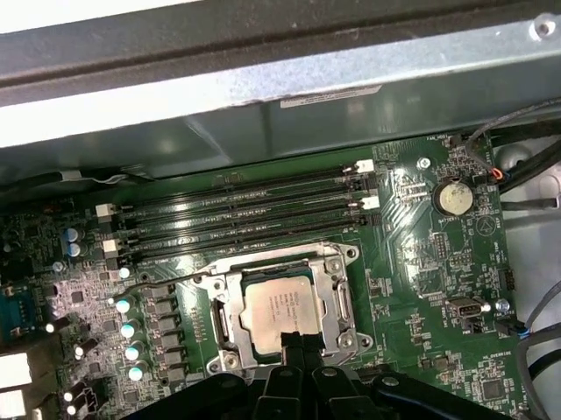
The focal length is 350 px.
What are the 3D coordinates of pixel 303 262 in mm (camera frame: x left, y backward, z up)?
(-14, -206, -29)

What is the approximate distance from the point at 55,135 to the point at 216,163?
13.6 cm

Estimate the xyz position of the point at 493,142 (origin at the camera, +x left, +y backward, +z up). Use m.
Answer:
(-0.139, -0.223, 0.047)

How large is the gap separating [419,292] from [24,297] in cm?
24.0

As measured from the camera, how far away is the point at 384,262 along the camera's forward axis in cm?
21.1

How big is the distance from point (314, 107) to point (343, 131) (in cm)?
5.7

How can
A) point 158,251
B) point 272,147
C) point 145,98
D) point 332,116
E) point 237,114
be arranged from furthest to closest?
1. point 158,251
2. point 272,147
3. point 332,116
4. point 237,114
5. point 145,98

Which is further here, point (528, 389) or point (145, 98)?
point (528, 389)

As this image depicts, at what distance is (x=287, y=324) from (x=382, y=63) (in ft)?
0.56

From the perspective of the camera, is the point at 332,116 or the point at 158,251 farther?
the point at 158,251

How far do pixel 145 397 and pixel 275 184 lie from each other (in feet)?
0.51

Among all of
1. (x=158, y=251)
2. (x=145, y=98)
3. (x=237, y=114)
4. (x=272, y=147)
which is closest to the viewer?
(x=145, y=98)

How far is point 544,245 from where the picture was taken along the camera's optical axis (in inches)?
8.90

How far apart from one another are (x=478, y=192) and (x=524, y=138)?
2.16 inches

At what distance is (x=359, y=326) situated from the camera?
21.2cm

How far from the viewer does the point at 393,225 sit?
210 millimetres

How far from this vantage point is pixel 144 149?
0.15 m

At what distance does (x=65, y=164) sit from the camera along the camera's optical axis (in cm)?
14.9

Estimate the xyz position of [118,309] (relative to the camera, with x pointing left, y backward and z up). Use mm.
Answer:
(95, -202, -56)

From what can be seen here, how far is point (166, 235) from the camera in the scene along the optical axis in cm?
20.8

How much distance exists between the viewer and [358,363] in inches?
8.38

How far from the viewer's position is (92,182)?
192mm

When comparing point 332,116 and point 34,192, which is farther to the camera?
point 34,192
